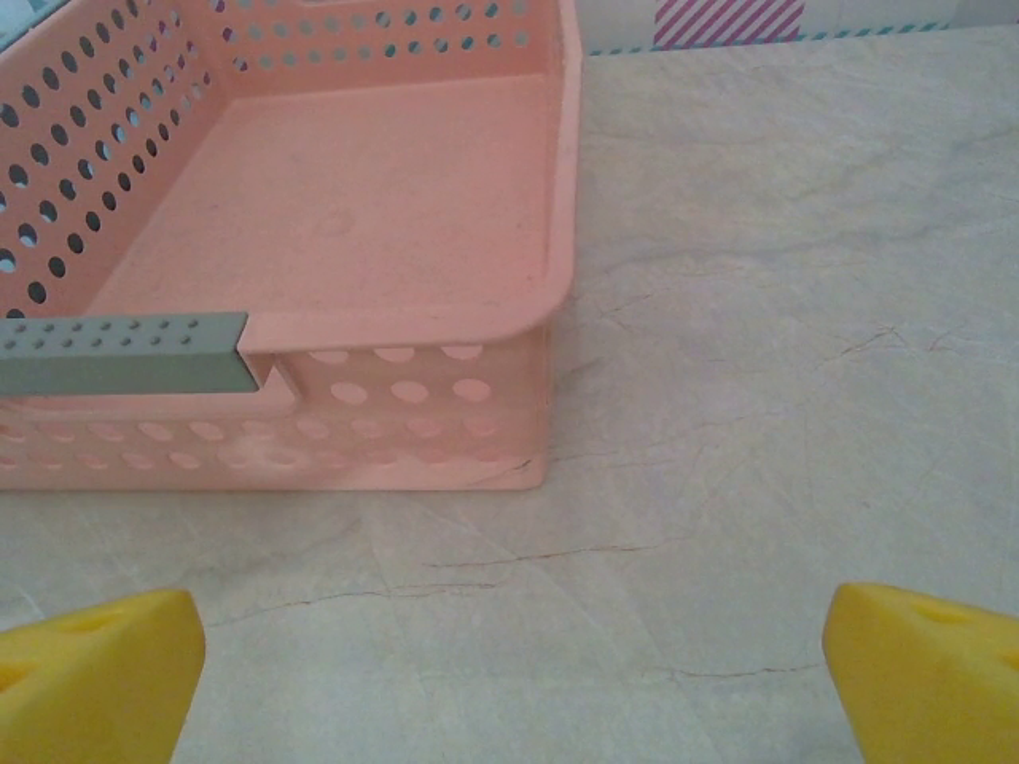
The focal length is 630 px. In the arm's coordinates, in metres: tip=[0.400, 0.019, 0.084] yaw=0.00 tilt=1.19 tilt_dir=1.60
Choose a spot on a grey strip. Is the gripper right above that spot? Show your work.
Grey strip: pixel (182, 350)
Where the gripper would land: (537, 736)
Offset right in the image ≈ -0.063 m
Offset up in the image ≈ 0.050 m
Image right, in the arm's axes = (cos(yaw), sin(yaw)) = (cos(0.00), sin(0.00)) = (1.000, 0.000)
Image up, in the arm's axes = (-sin(yaw), cos(yaw)) = (0.000, 1.000)
Move = offset right * image right + offset up * image up = -0.063 * (1.000, 0.000) + 0.050 * (0.000, 1.000) = (-0.063, 0.050) m
Target = tip + move = (0.400, 0.019) + (-0.063, 0.050) = (0.337, 0.069) m
Distance to move = sqrt((-0.063)^2 + 0.050^2) = 0.080 m
Lined up (within 0.02 m)? 0.080 >= 0.02, so no
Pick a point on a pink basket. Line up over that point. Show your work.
Pink basket: pixel (344, 175)
Where the gripper would land: (537, 736)
Offset right in the image ≈ -0.084 m
Offset up in the image ≈ 0.243 m
Image right, in the arm's axes = (cos(yaw), sin(yaw)) = (cos(0.00), sin(0.00)) = (1.000, 0.000)
Image up, in the arm's axes = (-sin(yaw), cos(yaw)) = (0.000, 1.000)
Move = offset right * image right + offset up * image up = -0.084 * (1.000, 0.000) + 0.243 * (0.000, 1.000) = (-0.084, 0.243) m
Target = tip + move = (0.400, 0.019) + (-0.084, 0.243) = (0.316, 0.262) m
Distance to move = sqrt((-0.084)^2 + 0.243^2) = 0.257 m
Lined up to begin with (within 0.02 m)? 0.257 >= 0.02, so no
